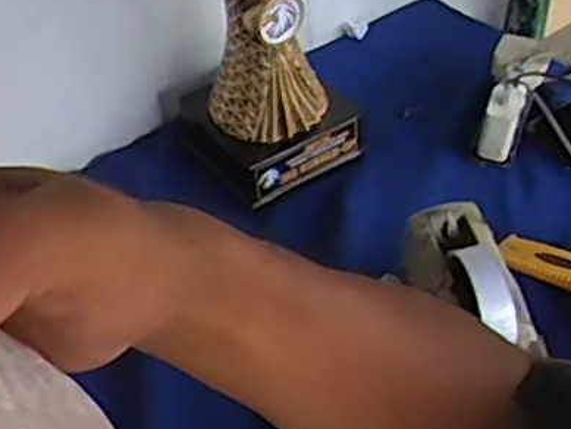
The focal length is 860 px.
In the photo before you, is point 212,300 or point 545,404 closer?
point 212,300

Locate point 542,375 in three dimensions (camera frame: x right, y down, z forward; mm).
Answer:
(110, 69, 371)

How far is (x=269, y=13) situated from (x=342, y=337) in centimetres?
47.2

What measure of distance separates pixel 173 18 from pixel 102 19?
0.071 metres

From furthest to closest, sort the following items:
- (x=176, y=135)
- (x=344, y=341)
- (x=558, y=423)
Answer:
(x=176, y=135), (x=558, y=423), (x=344, y=341)

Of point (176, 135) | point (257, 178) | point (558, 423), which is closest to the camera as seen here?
point (558, 423)

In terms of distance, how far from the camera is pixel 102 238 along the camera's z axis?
7.69 inches

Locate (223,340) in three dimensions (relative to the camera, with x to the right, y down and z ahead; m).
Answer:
(-0.021, 0.042, 0.288)

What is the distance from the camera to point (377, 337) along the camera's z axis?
331mm

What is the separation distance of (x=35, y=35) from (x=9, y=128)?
90 millimetres

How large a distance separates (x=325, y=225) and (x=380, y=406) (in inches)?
21.59

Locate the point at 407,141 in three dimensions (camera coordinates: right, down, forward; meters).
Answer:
(0.119, -0.071, 0.849)

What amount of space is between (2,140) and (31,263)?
25.90 inches

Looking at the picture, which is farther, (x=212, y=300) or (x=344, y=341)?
(x=344, y=341)

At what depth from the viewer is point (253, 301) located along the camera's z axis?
0.287 meters

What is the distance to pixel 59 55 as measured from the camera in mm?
807

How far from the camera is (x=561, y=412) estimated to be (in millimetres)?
363

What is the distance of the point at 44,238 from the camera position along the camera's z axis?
186 millimetres

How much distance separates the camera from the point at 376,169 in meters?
0.842

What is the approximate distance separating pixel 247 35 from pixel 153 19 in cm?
12.5

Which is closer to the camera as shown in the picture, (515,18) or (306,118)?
(306,118)

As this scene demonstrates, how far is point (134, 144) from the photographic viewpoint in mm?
908

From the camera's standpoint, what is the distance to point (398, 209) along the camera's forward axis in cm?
85.6
